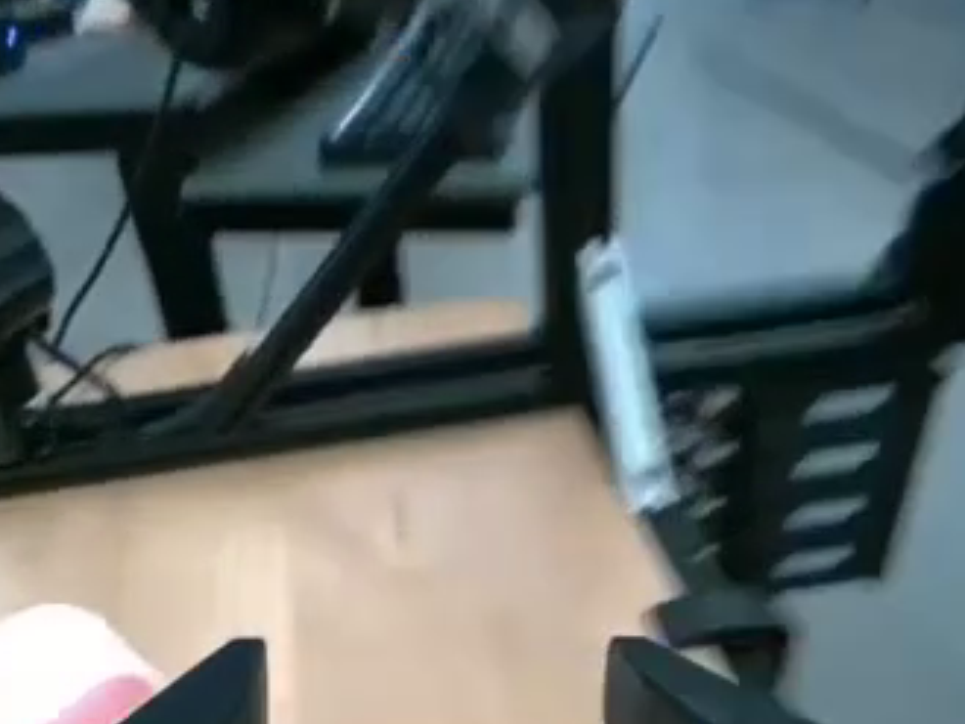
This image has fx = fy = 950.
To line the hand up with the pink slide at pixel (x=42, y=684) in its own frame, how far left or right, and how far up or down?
Move 13.7 centimetres left and 14.7 centimetres down.
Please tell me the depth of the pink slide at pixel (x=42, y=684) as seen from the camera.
Its depth is about 38.9 centimetres.
